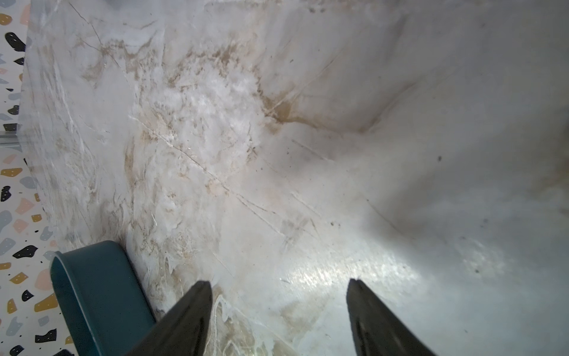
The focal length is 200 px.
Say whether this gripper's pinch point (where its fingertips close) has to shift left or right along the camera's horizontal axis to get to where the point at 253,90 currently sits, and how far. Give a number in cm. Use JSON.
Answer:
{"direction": "left", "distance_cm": 1.9}

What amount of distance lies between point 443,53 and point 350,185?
69 millimetres

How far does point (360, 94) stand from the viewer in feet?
0.345

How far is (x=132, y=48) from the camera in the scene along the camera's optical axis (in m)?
0.205

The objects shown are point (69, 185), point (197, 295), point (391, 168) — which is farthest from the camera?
point (69, 185)

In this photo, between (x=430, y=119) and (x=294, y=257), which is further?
(x=294, y=257)

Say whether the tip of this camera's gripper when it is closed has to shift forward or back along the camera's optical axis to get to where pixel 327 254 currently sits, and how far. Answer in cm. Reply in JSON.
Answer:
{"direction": "forward", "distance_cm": 3.8}

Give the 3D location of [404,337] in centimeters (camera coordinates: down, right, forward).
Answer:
(4.6, 3.8, 6.1)

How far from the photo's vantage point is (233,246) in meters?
0.180

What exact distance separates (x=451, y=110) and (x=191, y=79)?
0.179 m

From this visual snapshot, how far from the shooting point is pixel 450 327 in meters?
0.103

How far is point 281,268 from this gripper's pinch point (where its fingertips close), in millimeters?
63

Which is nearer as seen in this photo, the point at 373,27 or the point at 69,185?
the point at 373,27

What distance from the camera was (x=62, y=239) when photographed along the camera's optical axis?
540 mm

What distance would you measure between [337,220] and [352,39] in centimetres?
9.4

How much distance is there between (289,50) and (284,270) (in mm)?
143

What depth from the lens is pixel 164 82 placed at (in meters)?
0.188

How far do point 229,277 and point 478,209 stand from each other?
18.8 cm

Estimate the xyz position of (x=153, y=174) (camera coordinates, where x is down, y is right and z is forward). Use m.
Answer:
(-0.002, -0.146, 0.229)

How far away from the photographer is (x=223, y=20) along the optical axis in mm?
141

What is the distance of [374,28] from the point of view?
0.318 feet

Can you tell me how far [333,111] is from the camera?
114 mm

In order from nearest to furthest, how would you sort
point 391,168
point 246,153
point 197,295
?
point 197,295 → point 391,168 → point 246,153

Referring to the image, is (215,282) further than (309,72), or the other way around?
(215,282)

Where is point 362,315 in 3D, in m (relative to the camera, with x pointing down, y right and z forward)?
(0.052, 0.033, 0.080)

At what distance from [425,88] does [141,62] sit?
0.800ft

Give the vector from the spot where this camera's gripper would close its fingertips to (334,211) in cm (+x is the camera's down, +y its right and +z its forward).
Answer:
(-3.0, 3.3, 3.0)
